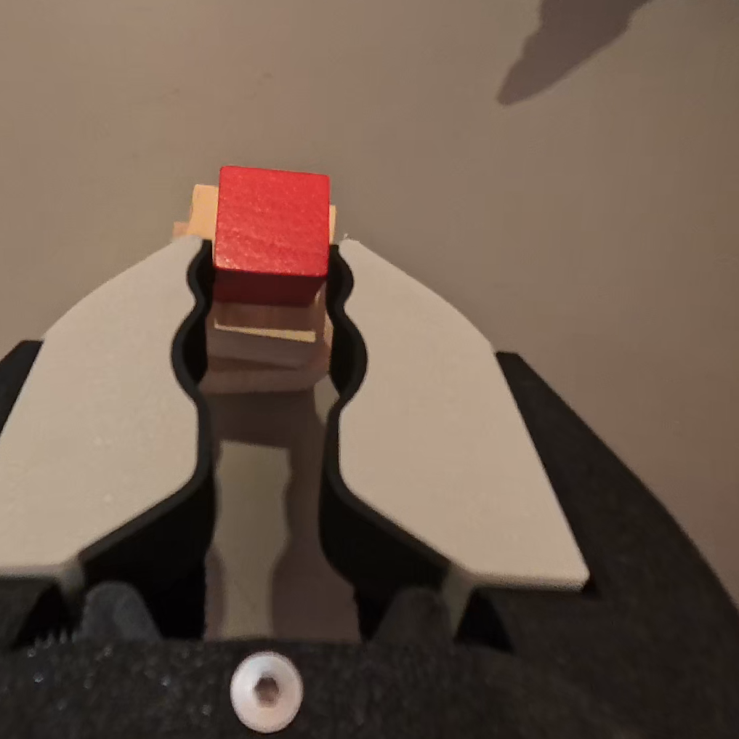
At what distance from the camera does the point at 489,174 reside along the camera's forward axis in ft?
0.90

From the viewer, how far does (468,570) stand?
69 mm

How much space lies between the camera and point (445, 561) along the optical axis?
2.75 inches

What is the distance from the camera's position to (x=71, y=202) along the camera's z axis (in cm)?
21.7

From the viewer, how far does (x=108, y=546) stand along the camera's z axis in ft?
0.21

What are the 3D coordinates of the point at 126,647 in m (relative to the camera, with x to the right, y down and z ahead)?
(-0.022, 0.024, 0.053)

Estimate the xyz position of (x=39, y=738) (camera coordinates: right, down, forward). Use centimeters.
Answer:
(-2.7, 2.9, 4.7)

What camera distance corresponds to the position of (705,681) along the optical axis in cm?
6.5

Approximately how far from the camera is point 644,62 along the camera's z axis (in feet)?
1.02

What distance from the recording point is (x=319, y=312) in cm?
14.5
